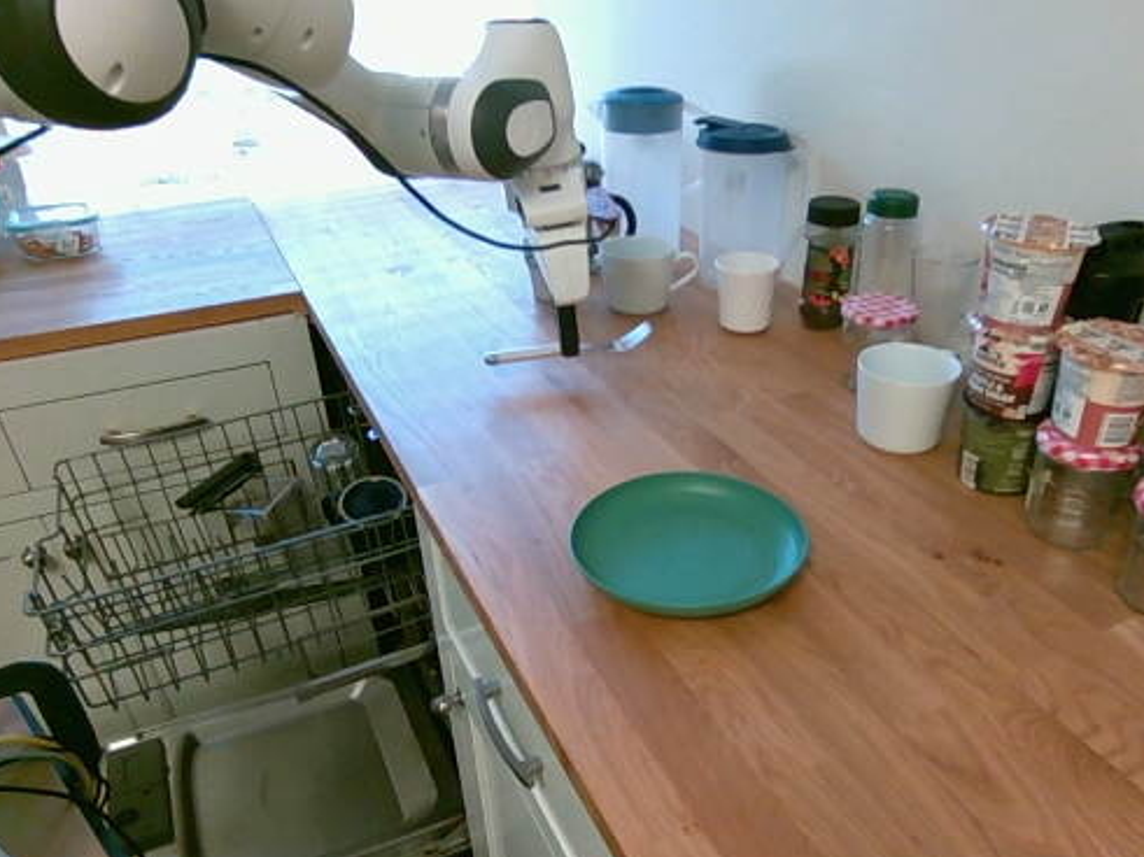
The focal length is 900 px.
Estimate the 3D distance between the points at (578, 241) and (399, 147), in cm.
18.4
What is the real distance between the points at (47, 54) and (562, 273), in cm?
50.4
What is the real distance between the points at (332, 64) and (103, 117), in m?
0.21
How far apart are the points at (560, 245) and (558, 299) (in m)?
0.05
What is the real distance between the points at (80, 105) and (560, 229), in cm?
48.1
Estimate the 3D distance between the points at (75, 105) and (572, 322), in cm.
59.6
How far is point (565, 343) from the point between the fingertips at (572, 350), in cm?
2.1
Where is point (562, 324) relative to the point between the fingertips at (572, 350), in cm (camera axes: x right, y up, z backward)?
-0.7, 2.3, 3.8
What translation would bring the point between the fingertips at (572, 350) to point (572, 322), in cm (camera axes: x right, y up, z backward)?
0.4, 2.5, 3.7
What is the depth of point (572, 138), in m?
0.90
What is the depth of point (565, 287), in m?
0.90
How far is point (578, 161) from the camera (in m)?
0.91
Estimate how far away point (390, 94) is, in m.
0.82
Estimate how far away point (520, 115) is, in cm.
80.2
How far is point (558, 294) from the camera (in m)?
0.91
